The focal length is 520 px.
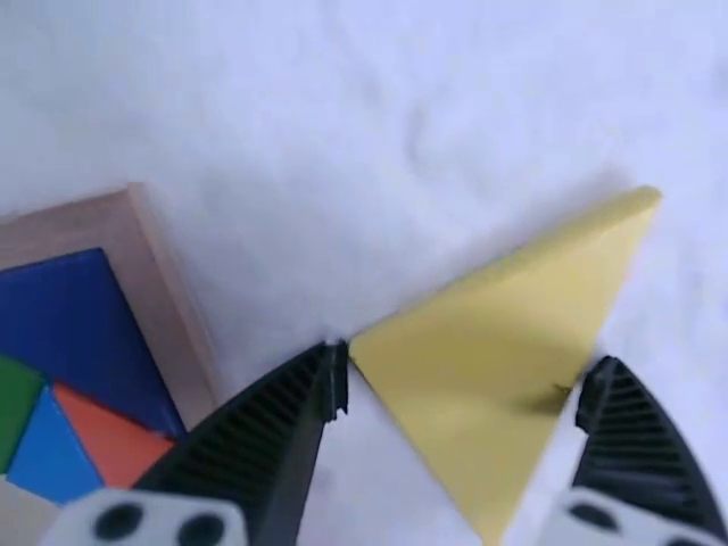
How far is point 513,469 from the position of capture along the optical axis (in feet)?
0.395

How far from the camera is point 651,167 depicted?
3.69 inches

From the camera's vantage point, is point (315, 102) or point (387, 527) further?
point (387, 527)

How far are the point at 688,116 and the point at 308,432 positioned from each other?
0.090 meters

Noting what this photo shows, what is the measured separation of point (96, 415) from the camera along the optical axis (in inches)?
4.70

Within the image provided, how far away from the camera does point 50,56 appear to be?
0.311 ft

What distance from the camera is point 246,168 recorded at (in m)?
0.101

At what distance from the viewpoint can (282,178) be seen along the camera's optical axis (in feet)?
0.330

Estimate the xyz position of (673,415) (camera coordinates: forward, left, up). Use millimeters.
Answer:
(116, -71, -34)

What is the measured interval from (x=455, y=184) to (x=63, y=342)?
0.088 meters

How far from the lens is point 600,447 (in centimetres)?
8.8

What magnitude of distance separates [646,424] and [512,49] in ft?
0.227

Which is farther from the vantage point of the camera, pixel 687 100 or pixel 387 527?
pixel 387 527

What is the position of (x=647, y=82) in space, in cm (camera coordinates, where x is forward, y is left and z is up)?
(8.8, -4.9, 3.1)

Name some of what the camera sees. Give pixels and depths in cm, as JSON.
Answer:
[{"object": "yellow triangle", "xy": [499, 354], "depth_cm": 10.7}]

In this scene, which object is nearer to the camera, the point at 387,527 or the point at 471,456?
the point at 471,456

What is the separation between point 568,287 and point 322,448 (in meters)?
0.072

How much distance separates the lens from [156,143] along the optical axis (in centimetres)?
10.0
